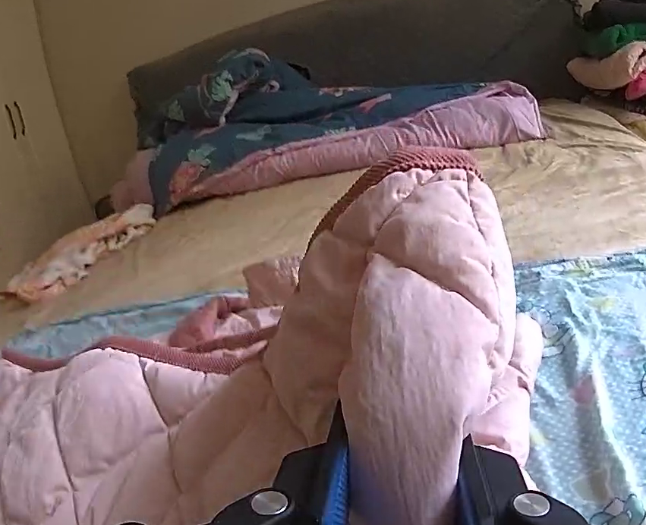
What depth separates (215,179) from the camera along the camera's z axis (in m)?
1.365

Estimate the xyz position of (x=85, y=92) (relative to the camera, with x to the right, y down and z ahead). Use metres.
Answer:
(-1.493, -1.051, 2.472)

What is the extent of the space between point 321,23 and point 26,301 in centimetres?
159.8

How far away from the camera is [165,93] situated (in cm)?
211.6

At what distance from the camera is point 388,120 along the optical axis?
1.268 metres

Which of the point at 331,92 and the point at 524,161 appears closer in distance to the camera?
the point at 524,161

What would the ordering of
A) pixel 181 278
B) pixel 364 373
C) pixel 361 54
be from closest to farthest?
pixel 364 373 < pixel 181 278 < pixel 361 54

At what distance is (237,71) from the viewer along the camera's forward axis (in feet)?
4.870

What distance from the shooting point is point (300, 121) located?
1.467m

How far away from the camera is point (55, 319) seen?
87.7 cm

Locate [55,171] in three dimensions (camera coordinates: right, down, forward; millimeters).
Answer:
(-1713, -594, 2563)

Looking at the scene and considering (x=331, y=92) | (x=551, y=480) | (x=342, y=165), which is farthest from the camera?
(x=331, y=92)

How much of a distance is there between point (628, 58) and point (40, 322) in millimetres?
1776

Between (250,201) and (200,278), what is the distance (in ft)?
1.617

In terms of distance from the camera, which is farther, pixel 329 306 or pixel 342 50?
pixel 342 50

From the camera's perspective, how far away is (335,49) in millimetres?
1877

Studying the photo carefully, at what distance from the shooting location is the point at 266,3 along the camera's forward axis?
6.683ft

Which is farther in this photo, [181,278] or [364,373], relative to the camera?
[181,278]

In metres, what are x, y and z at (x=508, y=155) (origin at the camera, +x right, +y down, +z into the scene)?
(0.428, -0.260, 1.014)

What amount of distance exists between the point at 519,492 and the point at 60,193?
121.94 inches

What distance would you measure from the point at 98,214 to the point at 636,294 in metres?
2.502

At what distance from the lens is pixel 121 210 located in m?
1.754

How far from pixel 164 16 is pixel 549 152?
2.140 metres
